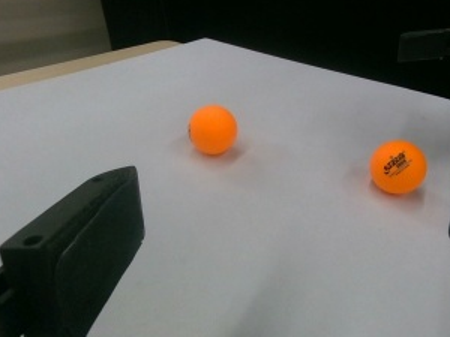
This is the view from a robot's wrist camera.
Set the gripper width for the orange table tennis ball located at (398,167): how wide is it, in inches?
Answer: 1.5 inches
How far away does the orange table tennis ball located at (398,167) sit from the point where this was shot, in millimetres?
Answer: 226 millimetres
